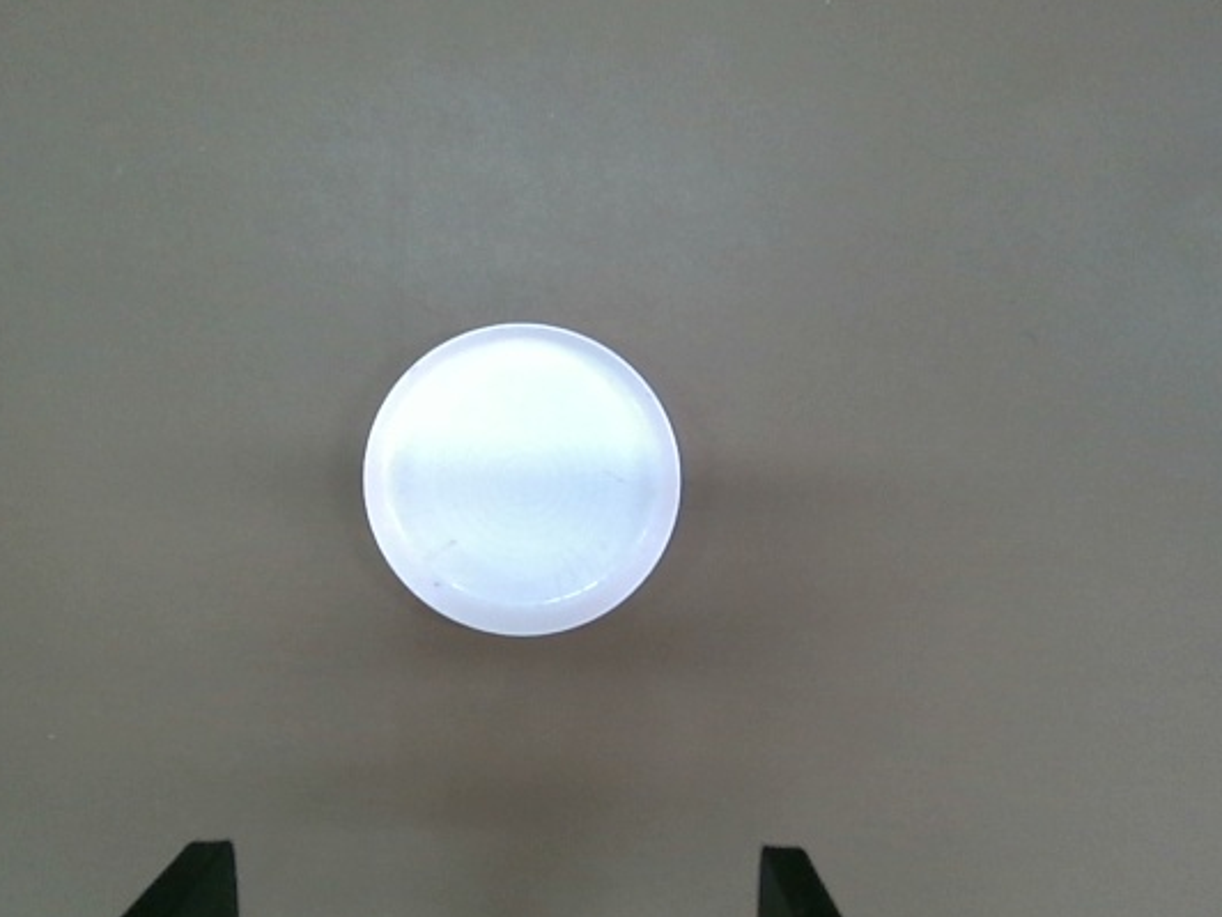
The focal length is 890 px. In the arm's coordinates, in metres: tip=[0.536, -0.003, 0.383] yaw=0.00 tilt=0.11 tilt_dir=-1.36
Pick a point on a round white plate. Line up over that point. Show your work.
Round white plate: pixel (522, 479)
Spot straight below the gripper: (527, 506)
Offset right in the image ≈ -0.003 m
Offset up in the image ≈ 0.017 m
Image right, in the arm's axes = (cos(yaw), sin(yaw)) = (cos(0.00), sin(0.00)) = (1.000, 0.000)
Image up, in the arm's axes = (-sin(yaw), cos(yaw)) = (0.000, 1.000)
Move = offset right * image right + offset up * image up = -0.003 * (1.000, 0.000) + 0.017 * (0.000, 1.000) = (-0.003, 0.017) m
New position = tip + move = (0.536, -0.003) + (-0.003, 0.017) = (0.533, 0.014) m
Distance to move = sqrt((-0.003)^2 + 0.017^2) = 0.017 m
Lined up already (within 0.02 m)? 0.017 < 0.02, so yes
